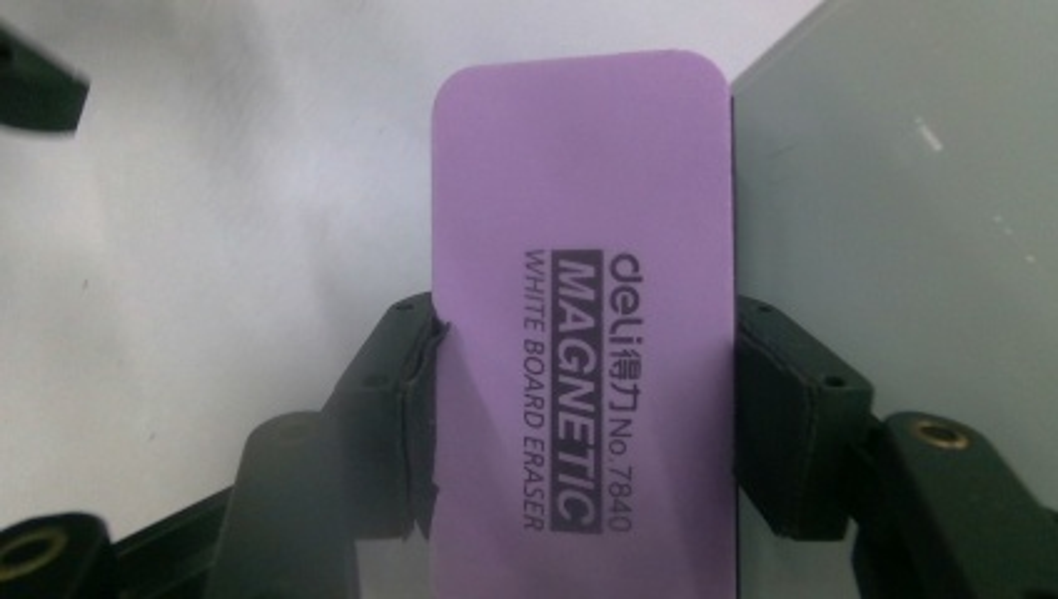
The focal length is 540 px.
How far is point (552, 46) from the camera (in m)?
0.237
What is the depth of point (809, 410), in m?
0.069
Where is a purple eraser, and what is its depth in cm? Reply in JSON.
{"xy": [585, 260], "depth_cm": 8.8}
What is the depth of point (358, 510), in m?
0.075
